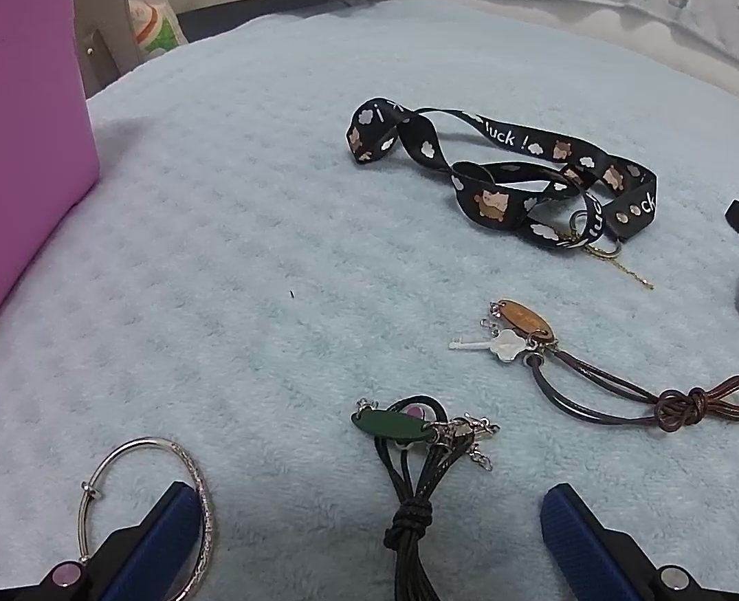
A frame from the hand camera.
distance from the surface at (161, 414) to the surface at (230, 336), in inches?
1.4 inches
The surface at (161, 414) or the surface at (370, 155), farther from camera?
the surface at (370, 155)
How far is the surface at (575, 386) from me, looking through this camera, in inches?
4.8 inches
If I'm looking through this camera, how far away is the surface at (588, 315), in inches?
5.7 inches
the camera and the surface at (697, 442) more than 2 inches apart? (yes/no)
yes
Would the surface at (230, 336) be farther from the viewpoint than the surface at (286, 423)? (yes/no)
yes
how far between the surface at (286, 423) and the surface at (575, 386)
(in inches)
3.6 inches
